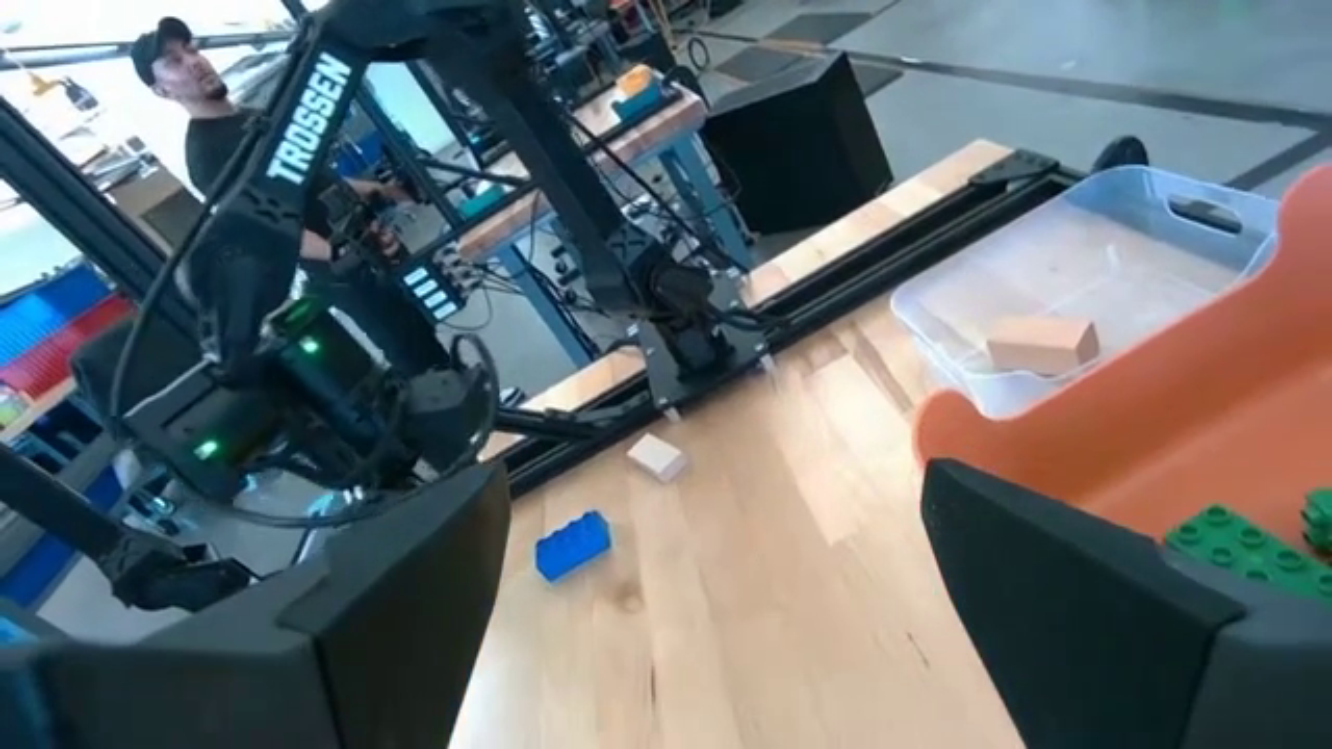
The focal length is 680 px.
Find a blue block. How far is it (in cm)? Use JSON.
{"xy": [575, 544], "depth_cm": 57.3}
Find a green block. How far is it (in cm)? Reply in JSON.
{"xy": [1218, 537], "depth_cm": 31.3}
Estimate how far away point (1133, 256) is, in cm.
49.5
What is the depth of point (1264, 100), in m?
1.906
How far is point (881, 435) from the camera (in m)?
0.507
